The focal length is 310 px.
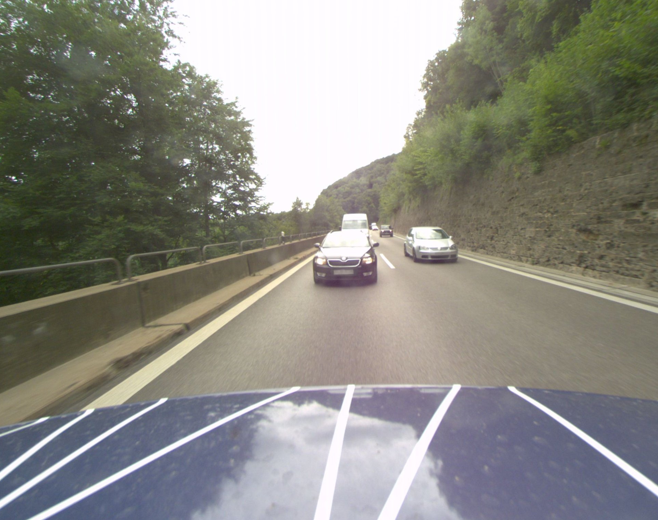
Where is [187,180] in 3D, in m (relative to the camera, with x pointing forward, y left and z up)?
(27.06, 11.87, 6.84)

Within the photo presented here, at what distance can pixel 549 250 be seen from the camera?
9.39m

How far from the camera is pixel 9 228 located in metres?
17.3

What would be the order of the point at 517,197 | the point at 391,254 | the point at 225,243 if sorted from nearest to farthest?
the point at 517,197 → the point at 391,254 → the point at 225,243

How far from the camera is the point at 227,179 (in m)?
26.7

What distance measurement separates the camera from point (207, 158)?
79.9 ft

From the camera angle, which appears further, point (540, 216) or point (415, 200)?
point (415, 200)

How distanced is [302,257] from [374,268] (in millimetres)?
5508

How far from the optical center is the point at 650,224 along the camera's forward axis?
6131mm

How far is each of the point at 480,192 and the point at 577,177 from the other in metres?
7.66

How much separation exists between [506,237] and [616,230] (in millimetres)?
5429

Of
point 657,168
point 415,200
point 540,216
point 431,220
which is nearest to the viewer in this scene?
point 657,168

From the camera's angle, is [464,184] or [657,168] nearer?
[657,168]

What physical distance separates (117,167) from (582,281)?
21.3 meters

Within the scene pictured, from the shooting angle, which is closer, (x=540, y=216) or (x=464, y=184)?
(x=540, y=216)

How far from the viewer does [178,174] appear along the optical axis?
978 inches

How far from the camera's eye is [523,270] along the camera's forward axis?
32.0ft

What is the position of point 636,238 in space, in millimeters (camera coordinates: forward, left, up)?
(6400, -6828, 464)

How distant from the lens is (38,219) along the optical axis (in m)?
16.4

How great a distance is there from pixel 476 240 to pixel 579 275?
7.71 m

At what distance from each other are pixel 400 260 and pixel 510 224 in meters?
4.80

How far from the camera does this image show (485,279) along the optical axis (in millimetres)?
8697

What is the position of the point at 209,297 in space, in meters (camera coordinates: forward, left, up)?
(7.37, 2.65, -0.80)
